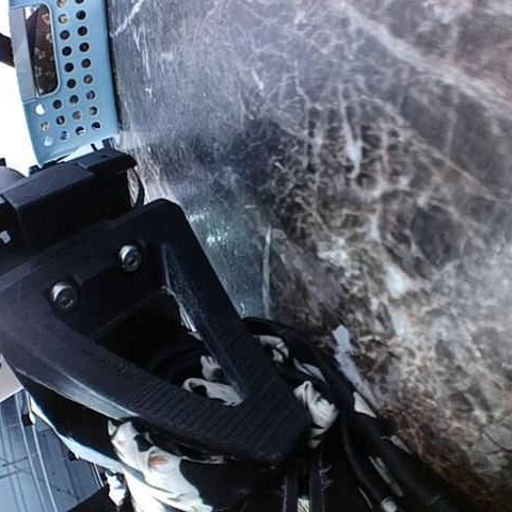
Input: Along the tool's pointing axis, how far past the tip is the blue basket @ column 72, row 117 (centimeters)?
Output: around 22.4 cm
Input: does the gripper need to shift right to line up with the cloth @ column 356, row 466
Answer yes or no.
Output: yes
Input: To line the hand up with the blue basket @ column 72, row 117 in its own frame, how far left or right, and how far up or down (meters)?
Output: left: 0.204 m and up: 0.085 m
